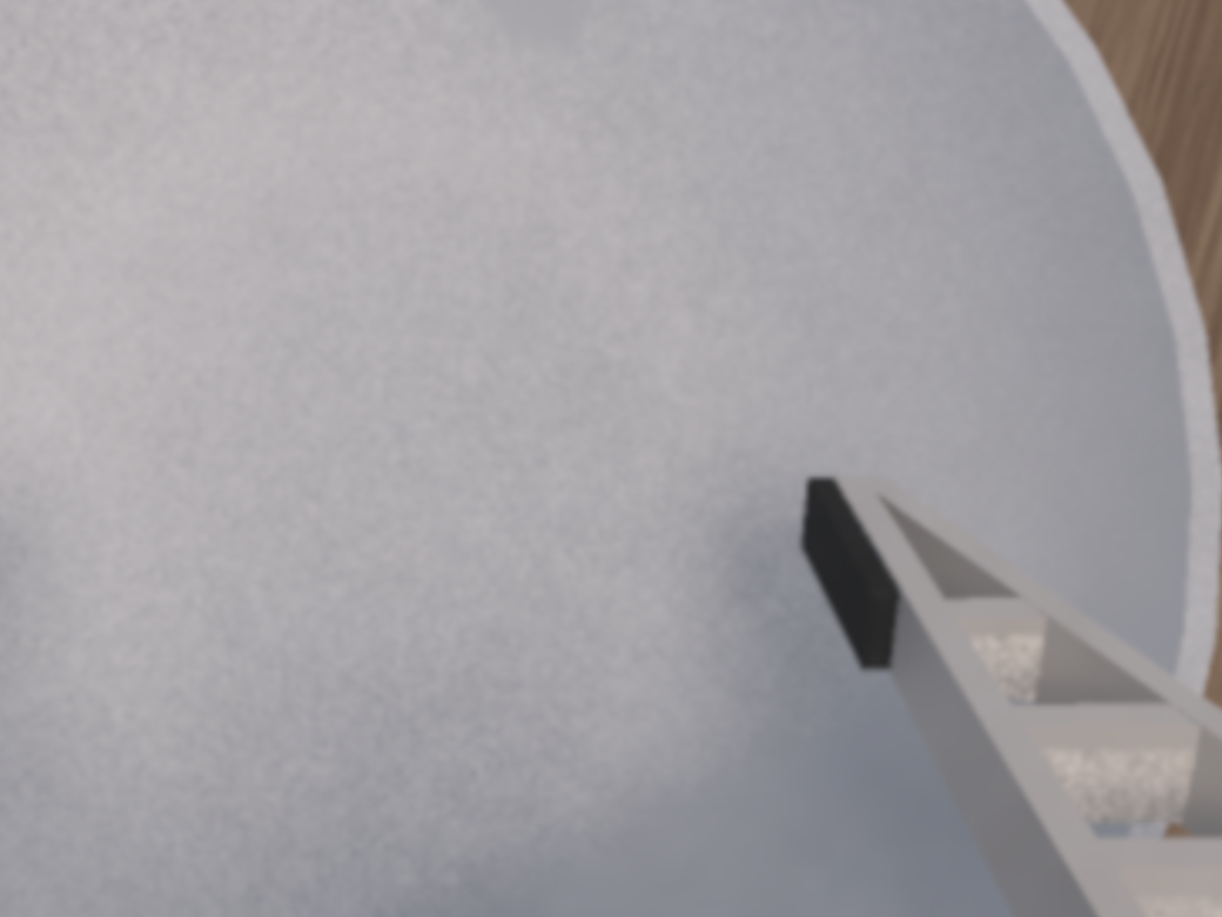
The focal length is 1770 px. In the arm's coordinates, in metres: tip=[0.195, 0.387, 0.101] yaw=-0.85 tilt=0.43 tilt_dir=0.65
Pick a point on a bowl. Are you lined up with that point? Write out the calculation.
Bowl: at (323, 387)
Going straight down, the gripper lands at: (338, 494)
Gap right in the image ≈ -0.001 m
Gap up in the image ≈ 0.012 m
Image right, in the arm's axes = (cos(yaw), sin(yaw)) = (cos(-0.85), sin(-0.85)) = (0.660, -0.751)
Image up, in the arm's axes = (-sin(yaw), cos(yaw)) = (0.751, 0.660)
Move = gap right × image right + gap up × image up = -0.001 × (0.660, -0.751) + 0.012 × (0.751, 0.660) = (0.008, 0.009) m
Goal = tip + move = (0.195, 0.387) + (0.008, 0.009) = (0.203, 0.396) m
Length of the move = √(0.008² + 0.009²) = 0.012 m
Lined up (within 0.02 m)? 0.012 < 0.02, so yes
